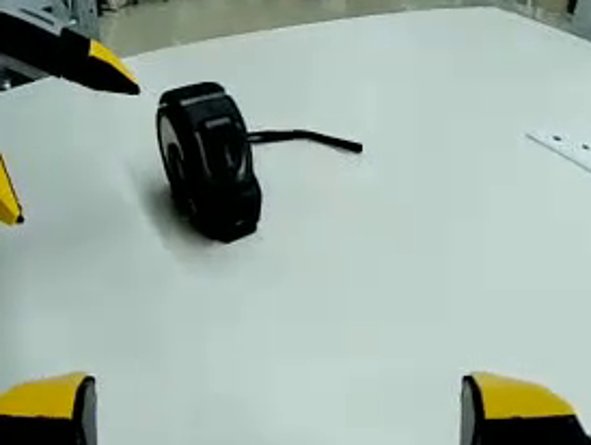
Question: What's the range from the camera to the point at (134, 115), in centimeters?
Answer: 44.5 cm

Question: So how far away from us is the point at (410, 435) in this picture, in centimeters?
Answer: 19.8 cm

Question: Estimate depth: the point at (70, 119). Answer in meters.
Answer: 0.438 m

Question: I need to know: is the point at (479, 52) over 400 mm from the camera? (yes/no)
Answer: yes

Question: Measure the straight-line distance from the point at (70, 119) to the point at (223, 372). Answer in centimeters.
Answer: 34.8 cm

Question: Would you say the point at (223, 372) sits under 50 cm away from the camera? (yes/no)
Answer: yes

